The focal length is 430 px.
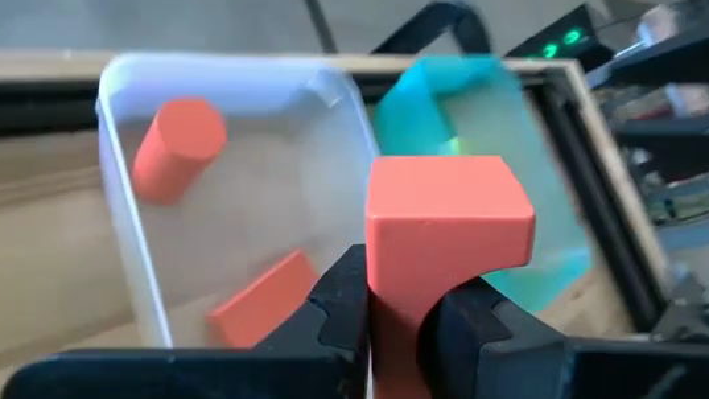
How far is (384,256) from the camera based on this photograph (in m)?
0.079

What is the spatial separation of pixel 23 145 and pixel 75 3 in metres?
1.120

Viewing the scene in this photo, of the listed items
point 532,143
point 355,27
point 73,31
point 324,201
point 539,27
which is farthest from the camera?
point 539,27

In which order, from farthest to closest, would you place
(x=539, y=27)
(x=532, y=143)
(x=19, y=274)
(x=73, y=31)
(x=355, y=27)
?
(x=539, y=27), (x=355, y=27), (x=73, y=31), (x=532, y=143), (x=19, y=274)

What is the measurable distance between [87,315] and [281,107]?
147 mm

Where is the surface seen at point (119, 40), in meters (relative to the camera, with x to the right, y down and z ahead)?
(-0.604, -0.409, 1.086)

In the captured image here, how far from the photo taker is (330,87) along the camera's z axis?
24.0 cm

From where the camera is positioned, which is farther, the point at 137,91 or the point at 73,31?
the point at 73,31

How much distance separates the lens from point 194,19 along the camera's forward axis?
1244mm

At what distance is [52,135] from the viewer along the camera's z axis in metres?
0.199

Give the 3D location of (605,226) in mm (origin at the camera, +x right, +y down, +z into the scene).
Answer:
(289, 31, 489)

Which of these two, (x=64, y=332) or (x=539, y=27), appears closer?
(x=64, y=332)

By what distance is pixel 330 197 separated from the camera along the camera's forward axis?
0.263 m

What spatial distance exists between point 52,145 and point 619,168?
67.6 cm

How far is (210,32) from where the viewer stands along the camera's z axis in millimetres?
1266

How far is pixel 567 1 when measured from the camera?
324.5cm

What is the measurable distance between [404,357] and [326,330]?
2.9 cm

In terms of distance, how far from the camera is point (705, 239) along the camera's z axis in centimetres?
128.8

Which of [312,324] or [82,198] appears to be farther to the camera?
[82,198]

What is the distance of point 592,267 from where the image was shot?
1.543 ft

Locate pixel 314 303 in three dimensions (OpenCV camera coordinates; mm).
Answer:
(-7, 18, 73)

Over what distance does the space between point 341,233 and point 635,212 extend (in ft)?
1.717

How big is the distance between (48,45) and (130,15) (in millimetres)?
228
